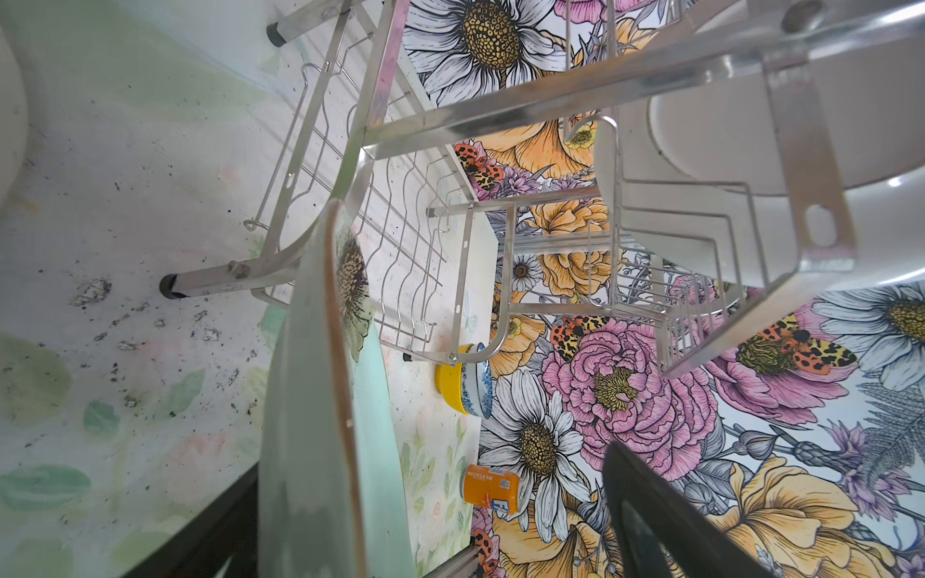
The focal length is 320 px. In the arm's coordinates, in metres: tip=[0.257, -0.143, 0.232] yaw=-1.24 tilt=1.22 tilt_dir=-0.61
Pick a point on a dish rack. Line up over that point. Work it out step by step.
Dish rack: pixel (390, 149)
Going straight down, the gripper lands at: (86, 396)
Gap right in the picture ≈ 0.045 m
Gap up in the picture ≈ 0.122 m
Picture right, in the arm's axes = (cos(yaw), sin(yaw)) = (cos(-1.24), sin(-1.24)) = (0.325, -0.946)
Picture up, in the arm's axes = (-sin(yaw), cos(yaw)) = (0.946, 0.325)
Move = gap right × picture right + gap up × picture up = 0.045 × (0.325, -0.946) + 0.122 × (0.946, 0.325) = (0.130, -0.003) m
Target = tip + move = (0.257, -0.143) + (0.130, -0.003) = (0.387, -0.146) m
Length of the move = √(0.130² + (-0.003)²) = 0.130 m
Lined up already (within 0.02 m)? 0.130 ≥ 0.02, so no
